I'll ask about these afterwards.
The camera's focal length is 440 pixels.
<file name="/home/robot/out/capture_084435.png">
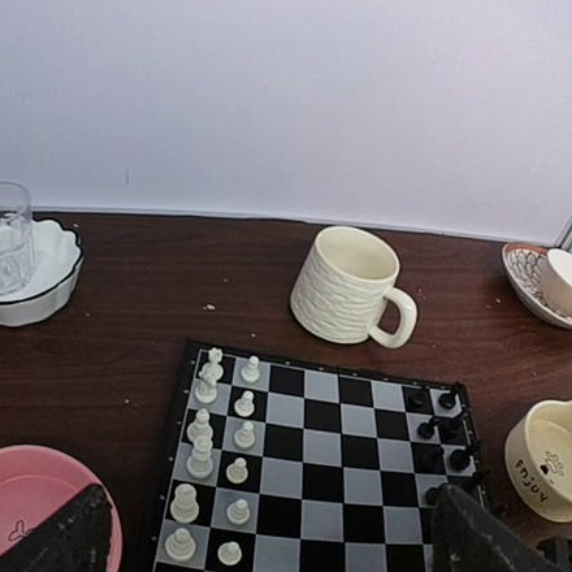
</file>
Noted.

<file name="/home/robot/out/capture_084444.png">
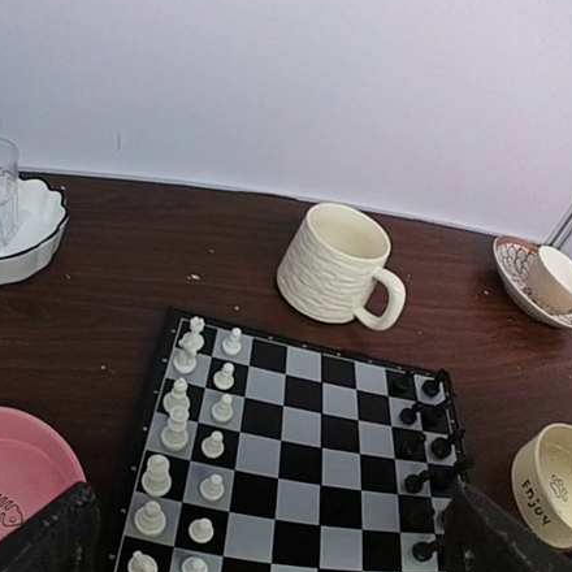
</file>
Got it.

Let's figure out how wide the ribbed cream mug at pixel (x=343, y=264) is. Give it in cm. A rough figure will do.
13
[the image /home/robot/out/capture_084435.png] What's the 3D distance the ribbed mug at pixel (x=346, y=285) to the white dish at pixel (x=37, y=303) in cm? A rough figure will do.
29
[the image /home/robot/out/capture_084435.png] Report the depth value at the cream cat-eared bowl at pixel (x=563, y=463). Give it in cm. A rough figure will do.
36
